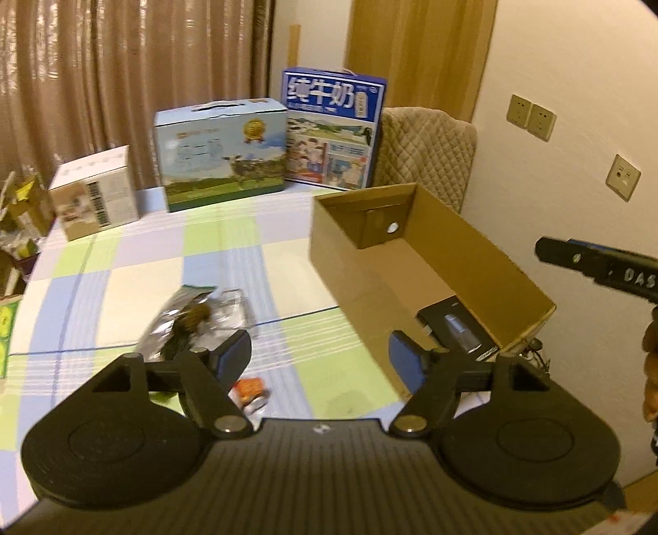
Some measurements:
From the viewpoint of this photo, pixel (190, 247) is 21in away.
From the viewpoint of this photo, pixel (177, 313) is 14in away.
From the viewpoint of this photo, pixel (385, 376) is 15in away.
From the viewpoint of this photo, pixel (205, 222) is 23in away.
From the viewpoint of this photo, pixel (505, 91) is 28in away.
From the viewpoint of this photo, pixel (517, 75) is 26in away.
